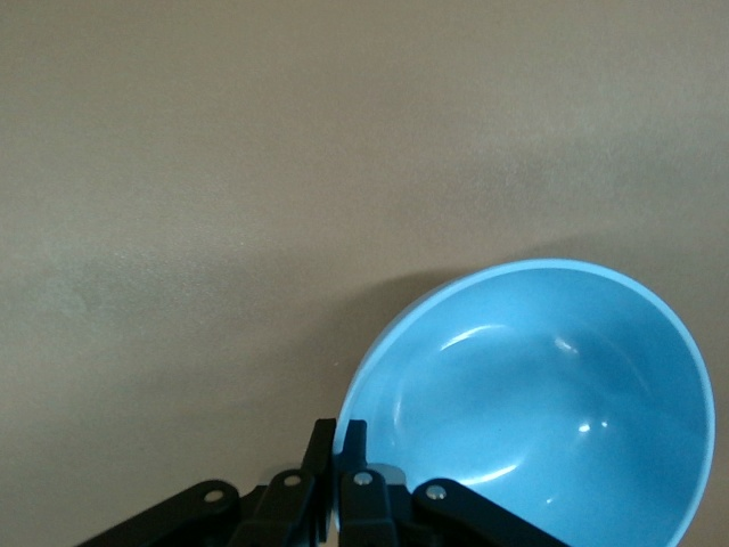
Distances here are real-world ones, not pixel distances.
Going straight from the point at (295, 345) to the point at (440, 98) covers 126 mm.
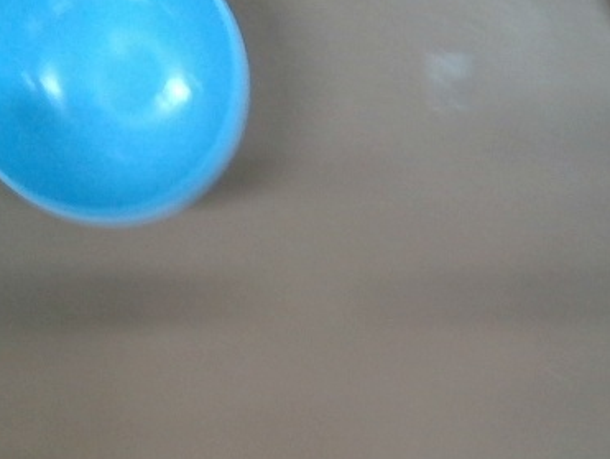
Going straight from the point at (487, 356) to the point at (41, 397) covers 283 mm.
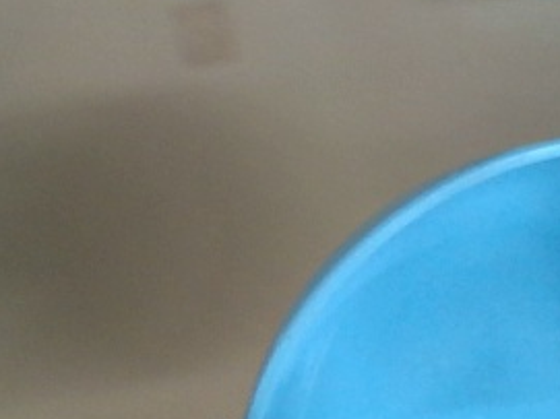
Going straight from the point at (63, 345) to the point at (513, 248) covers 286 mm.
